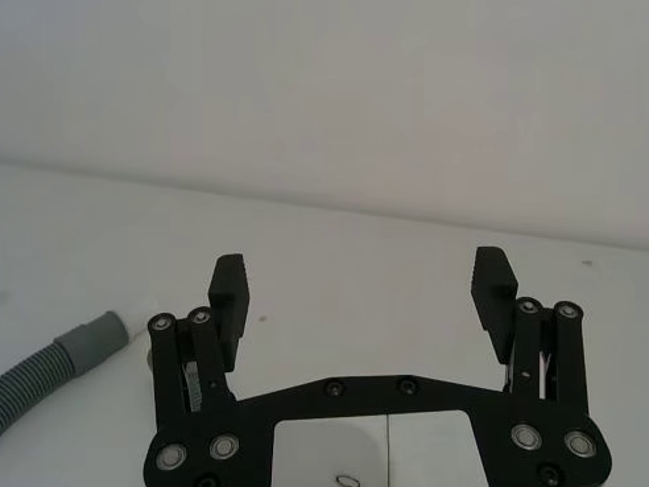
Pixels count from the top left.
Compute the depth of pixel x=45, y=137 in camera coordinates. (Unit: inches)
20.2 inches
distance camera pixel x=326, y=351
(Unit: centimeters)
33.5 centimeters
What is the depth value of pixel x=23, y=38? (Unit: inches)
17.7 inches
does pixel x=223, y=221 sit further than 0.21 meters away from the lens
yes
